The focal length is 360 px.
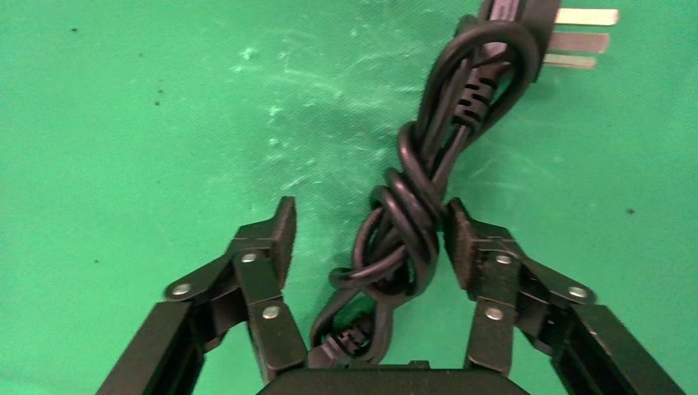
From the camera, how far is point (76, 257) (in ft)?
0.666

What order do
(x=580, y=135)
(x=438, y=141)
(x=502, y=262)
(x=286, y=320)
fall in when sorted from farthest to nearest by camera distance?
(x=580, y=135) > (x=438, y=141) > (x=502, y=262) > (x=286, y=320)

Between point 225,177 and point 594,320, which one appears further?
point 225,177

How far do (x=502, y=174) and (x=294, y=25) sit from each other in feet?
0.405

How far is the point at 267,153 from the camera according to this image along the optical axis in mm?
182

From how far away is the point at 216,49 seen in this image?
172mm

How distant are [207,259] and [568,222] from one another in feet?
0.627

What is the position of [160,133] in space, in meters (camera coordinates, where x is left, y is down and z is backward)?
(0.098, -0.035, -0.184)

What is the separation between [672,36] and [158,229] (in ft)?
0.875

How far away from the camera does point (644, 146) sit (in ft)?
0.555

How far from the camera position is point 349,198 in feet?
0.606

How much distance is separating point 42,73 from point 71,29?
0.092ft

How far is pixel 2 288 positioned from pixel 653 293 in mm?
364

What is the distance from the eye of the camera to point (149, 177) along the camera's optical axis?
7.46 inches

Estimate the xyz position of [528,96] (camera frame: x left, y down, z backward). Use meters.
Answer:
(-0.084, -0.050, -0.168)

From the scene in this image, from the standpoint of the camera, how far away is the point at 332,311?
7.11 inches

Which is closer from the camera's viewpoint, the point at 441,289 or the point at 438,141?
the point at 438,141

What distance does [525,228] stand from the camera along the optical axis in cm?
18.2

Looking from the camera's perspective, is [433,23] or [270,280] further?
[433,23]

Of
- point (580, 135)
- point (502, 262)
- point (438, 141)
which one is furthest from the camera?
point (580, 135)

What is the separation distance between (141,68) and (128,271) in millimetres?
111

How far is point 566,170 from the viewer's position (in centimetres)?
17.4

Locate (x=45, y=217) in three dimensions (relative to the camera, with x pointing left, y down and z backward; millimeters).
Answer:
(170, 9, -198)
